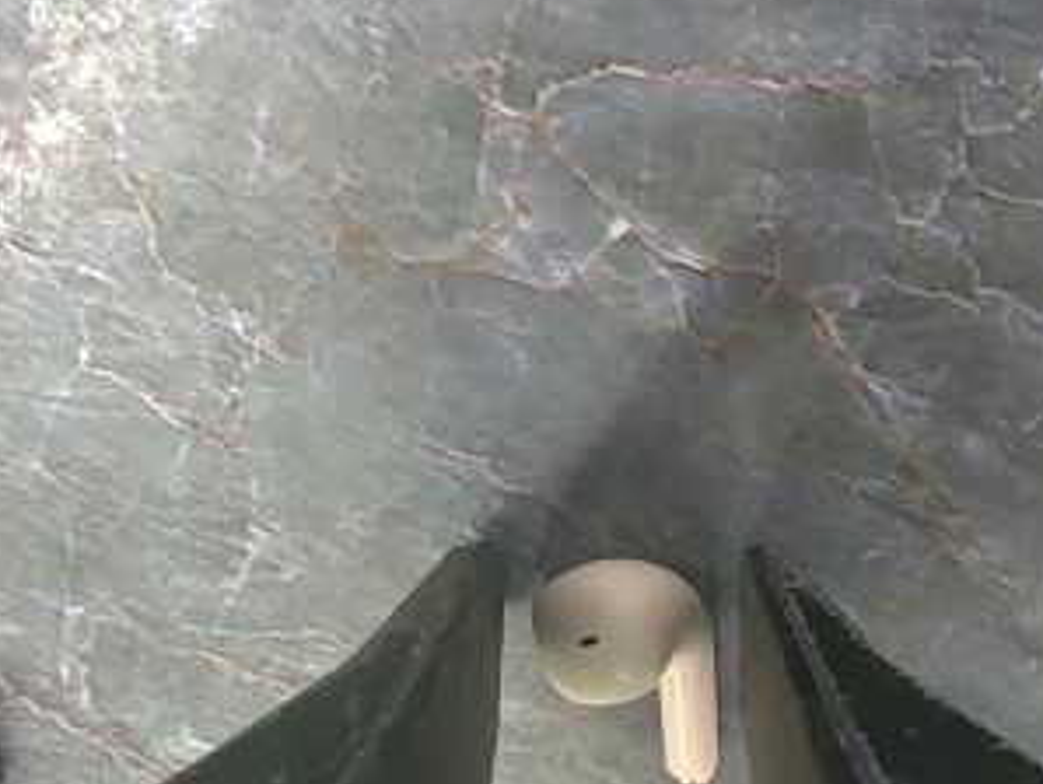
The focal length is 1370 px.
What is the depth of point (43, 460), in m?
0.151
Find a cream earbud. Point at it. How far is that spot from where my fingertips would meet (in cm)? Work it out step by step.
Where the fingertips would meet: pixel (620, 586), depth ≈ 14.9 cm
Cream earbud: pixel (624, 628), depth ≈ 15.0 cm
Ahead = object depth − fingertip depth = 15.0 − 14.9 = 0.1 cm
Right of the fingertips ≈ 0.0 cm
Down from the fingertips ≈ 0.5 cm
Total distance = √(ahead² + right² + down²) = √(0.1² + 0.0² + 0.5²) = 0.5 cm
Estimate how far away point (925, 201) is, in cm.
13.5
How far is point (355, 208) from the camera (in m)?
0.138
